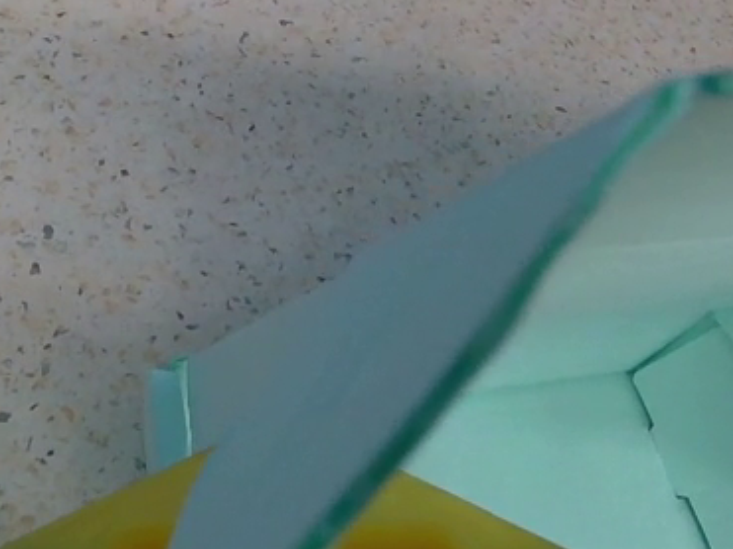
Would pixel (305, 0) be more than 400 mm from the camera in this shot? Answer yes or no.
No
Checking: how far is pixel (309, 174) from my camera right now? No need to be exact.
244 mm
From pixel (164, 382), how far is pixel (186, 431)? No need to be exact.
17 mm
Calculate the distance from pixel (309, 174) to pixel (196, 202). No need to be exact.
39 mm
